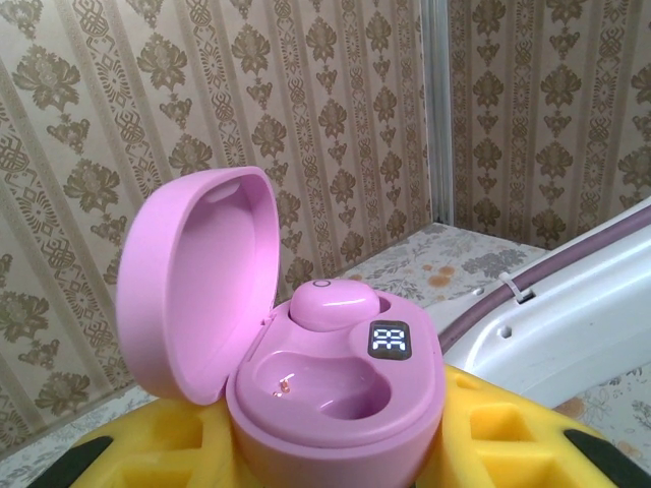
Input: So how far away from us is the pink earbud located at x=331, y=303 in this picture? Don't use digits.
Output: Three inches
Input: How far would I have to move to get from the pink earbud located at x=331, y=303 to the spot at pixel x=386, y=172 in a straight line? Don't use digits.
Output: Thirty-two inches
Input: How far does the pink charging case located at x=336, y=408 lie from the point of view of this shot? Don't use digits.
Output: Three inches
